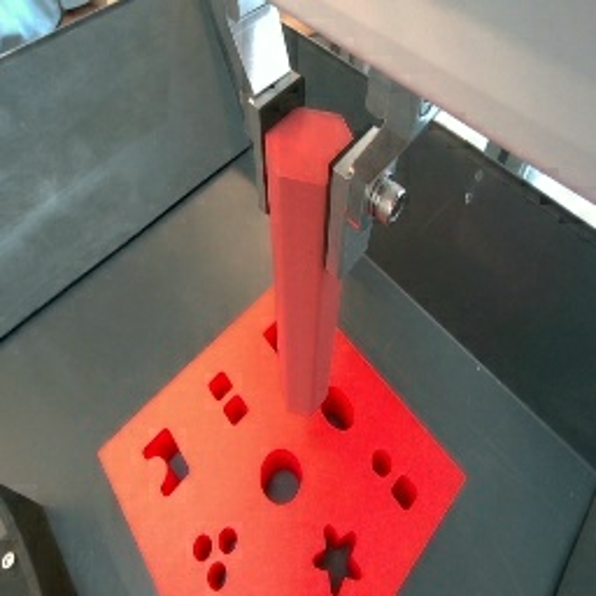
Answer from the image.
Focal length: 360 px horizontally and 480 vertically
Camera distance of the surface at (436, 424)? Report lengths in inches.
I'd estimate 14.9 inches.
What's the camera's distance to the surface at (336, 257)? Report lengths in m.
0.126 meters or so.
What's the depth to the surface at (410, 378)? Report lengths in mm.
It's roughly 401 millimeters from the lens.
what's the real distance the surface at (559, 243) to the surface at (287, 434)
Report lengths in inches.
About 10.1 inches, straight-line.
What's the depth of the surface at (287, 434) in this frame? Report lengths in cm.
Roughly 32.7 centimeters from the viewpoint.
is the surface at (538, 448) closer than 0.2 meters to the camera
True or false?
False
